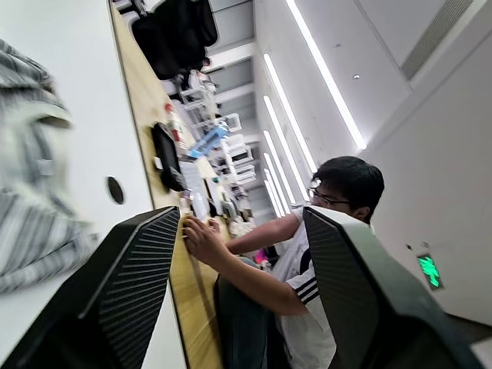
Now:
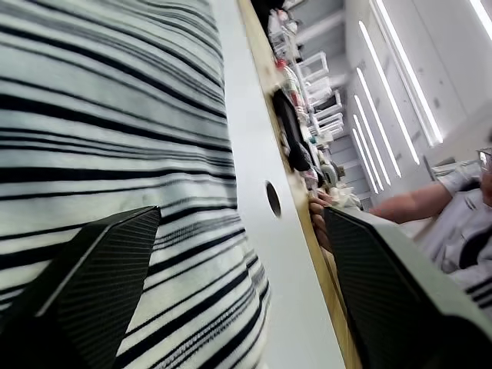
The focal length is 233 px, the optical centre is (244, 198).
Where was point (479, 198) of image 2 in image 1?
hidden
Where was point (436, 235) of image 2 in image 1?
[289, 252]
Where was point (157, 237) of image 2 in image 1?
out of view
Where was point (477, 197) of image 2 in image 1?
hidden
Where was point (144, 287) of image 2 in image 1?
out of view
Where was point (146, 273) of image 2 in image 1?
on the gripper
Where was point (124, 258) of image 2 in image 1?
on the gripper
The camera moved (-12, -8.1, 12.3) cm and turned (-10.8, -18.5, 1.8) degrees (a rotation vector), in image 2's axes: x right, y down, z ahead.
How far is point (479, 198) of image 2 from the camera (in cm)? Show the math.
Match in image 1: hidden, so can't triangulate
Estimated depth ≈ 67.7 cm
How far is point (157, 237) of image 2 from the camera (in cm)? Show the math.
Match in image 1: out of view, so can't triangulate
Estimated depth ≈ 11.0 cm
